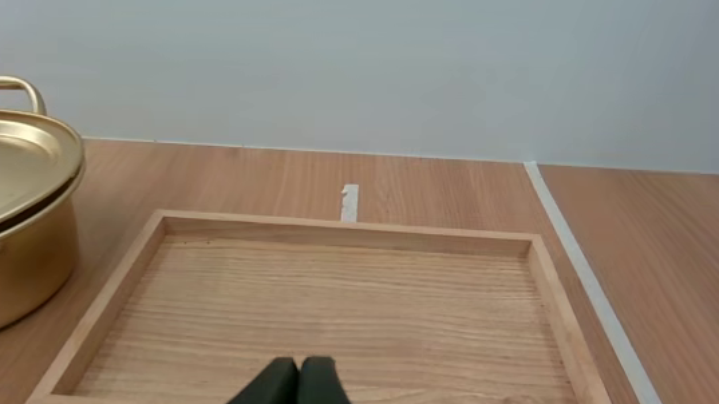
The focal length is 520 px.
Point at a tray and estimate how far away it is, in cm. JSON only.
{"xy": [447, 328], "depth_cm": 29.4}
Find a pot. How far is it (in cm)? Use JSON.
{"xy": [4, 181], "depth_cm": 27.9}
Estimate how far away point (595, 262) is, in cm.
36.4
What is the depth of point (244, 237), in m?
0.350
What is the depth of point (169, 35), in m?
0.428
